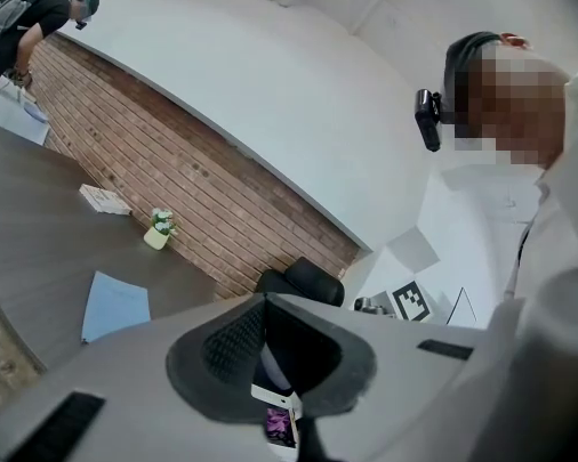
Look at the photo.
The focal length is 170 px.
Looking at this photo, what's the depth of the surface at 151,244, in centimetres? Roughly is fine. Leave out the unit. 64
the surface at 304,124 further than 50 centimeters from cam yes
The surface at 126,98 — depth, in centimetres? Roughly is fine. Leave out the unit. 61
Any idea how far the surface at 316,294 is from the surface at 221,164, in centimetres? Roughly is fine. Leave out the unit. 87
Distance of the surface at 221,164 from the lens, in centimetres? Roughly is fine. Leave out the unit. 85
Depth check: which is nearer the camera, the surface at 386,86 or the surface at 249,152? surface at 249,152
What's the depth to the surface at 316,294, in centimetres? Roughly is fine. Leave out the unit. 89
